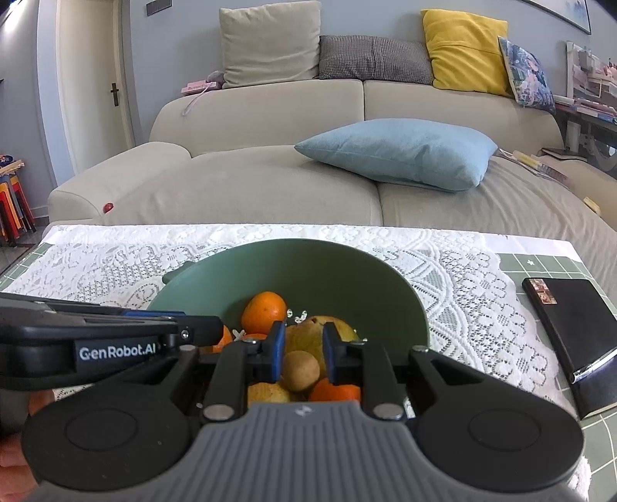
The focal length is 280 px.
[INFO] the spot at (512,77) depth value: 80.5 centimeters
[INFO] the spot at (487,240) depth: 40.3 centimeters
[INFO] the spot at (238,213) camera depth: 54.4 centimeters
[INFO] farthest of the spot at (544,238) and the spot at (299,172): the spot at (299,172)
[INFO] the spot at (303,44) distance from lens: 99.1 centimeters
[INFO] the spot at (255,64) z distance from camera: 104.1 centimeters
